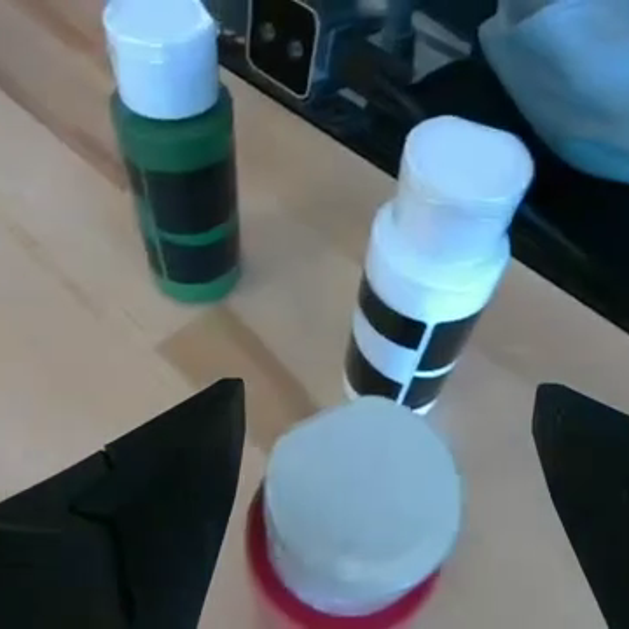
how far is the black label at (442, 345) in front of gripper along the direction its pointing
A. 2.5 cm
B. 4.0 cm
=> B. 4.0 cm
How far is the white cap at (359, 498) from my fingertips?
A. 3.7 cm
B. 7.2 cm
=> A. 3.7 cm
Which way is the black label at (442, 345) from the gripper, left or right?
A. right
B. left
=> A. right
